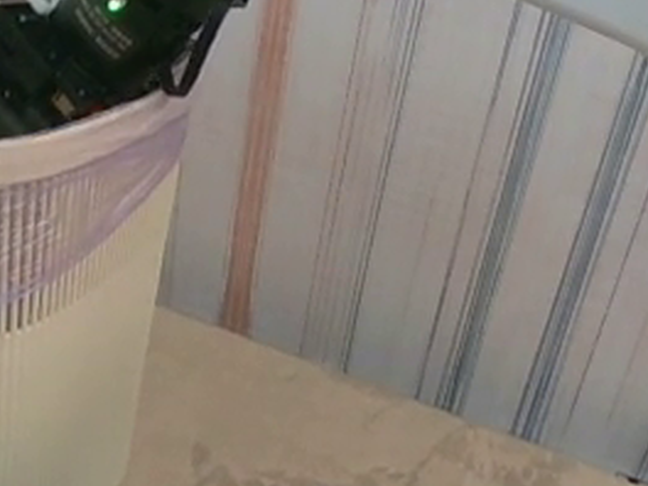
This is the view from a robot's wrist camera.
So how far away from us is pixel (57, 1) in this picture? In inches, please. 19.7 in
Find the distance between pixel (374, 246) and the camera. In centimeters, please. 85.6 cm
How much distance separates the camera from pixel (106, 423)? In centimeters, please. 59.2 cm
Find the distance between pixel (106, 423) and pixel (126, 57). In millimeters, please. 235 mm
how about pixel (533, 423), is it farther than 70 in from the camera no
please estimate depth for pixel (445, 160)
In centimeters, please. 80.2 cm
